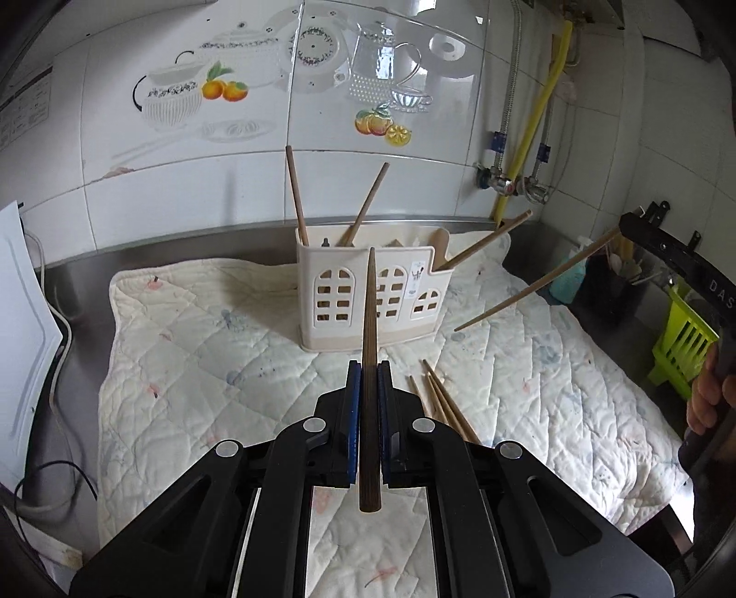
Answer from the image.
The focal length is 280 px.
From this vantage point, how far off is the point at <465, 363>?
36.2 cm
How much extra distance from the camera does the point at <487, 228> have compared with the point at <354, 432>?
48.8 cm
Any idea how far the point at <465, 363> is from the point at <344, 266>?
20.9 cm
Estimate the distance from the camera to the point at <171, 103>.
23.7 cm
Range to the point at <474, 205>?
54.9 cm
distance from camera to the point at <344, 266>?
29.2 cm
I'd like the distance from the camera to the point at <403, 80>.
34.9 cm
Straight-line distance, the point at <403, 80> to the point at <487, 228>?
35.4 cm
